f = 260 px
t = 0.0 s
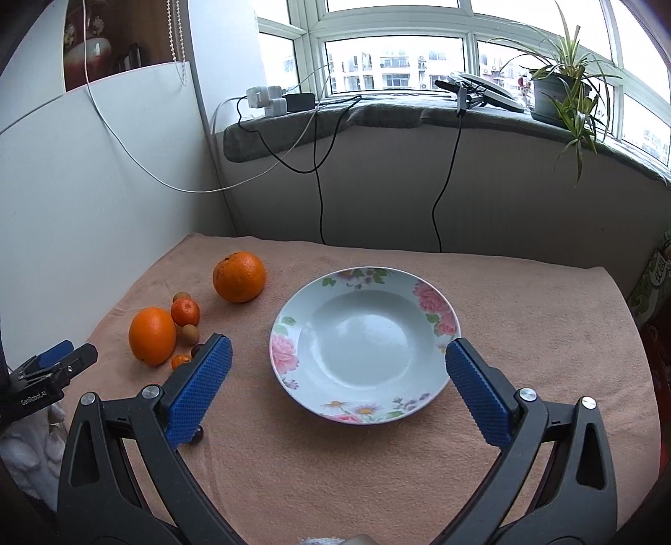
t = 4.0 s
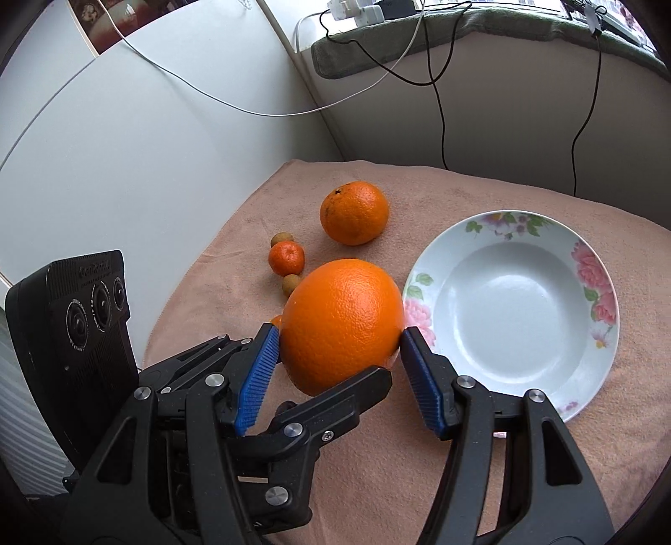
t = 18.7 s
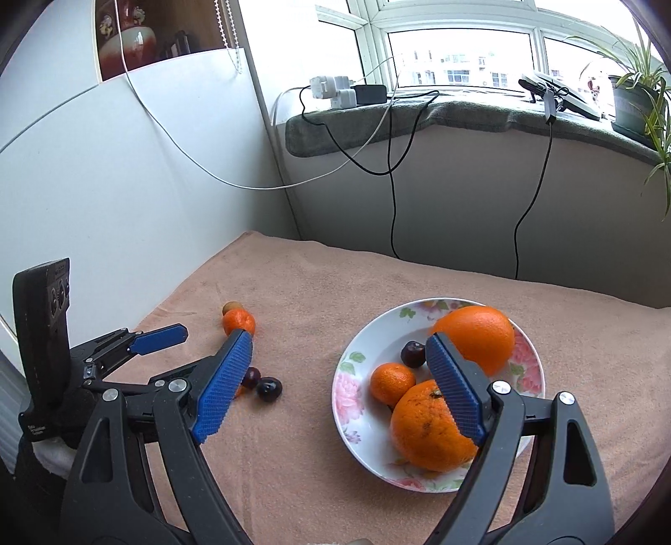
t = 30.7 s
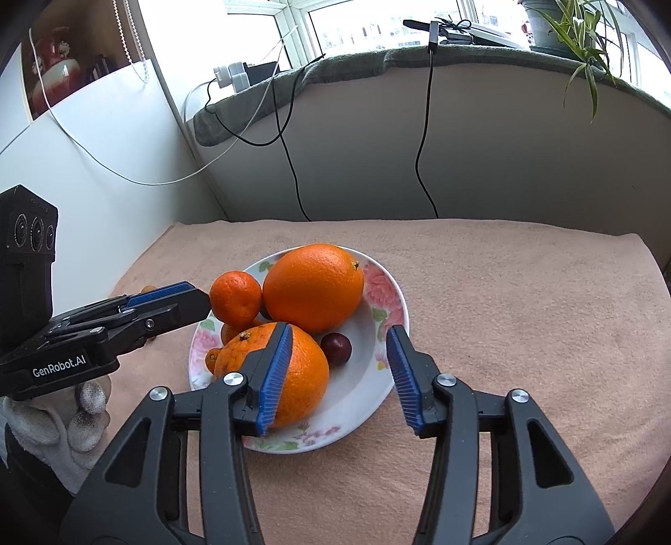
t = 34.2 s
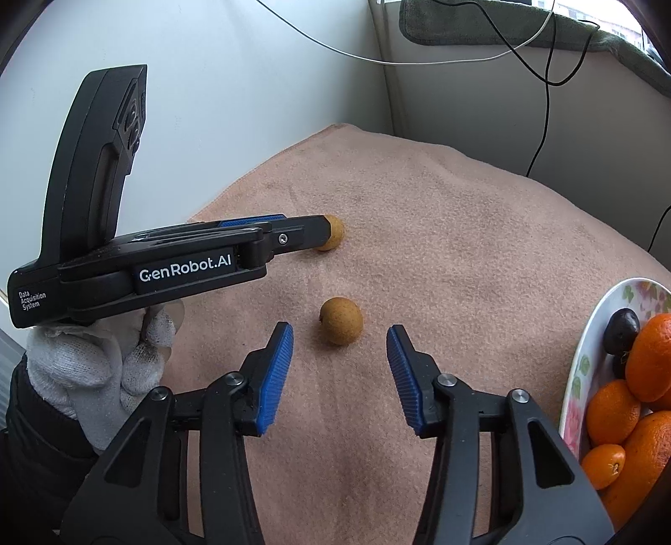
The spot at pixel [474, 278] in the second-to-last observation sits 8.0 inches from the camera.
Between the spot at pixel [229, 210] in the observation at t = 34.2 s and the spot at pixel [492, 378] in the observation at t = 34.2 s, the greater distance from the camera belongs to the spot at pixel [229, 210] in the observation at t = 34.2 s.
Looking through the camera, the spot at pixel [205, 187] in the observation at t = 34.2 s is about 10.0 inches away.
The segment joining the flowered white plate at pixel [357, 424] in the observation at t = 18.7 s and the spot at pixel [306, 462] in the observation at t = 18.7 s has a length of 2.3 inches.
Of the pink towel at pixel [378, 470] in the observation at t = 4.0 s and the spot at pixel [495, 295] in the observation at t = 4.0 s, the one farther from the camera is the spot at pixel [495, 295] in the observation at t = 4.0 s.
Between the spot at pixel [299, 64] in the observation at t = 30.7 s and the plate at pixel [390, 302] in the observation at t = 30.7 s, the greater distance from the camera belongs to the spot at pixel [299, 64] in the observation at t = 30.7 s.
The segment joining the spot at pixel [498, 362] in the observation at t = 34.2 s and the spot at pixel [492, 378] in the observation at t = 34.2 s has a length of 0.4 inches.
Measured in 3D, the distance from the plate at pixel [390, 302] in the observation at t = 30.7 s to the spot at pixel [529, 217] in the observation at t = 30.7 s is 13.4 inches.
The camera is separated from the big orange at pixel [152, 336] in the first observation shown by 9.2 inches.
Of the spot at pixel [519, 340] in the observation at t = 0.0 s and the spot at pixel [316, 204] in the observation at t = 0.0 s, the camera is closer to the spot at pixel [519, 340] in the observation at t = 0.0 s.
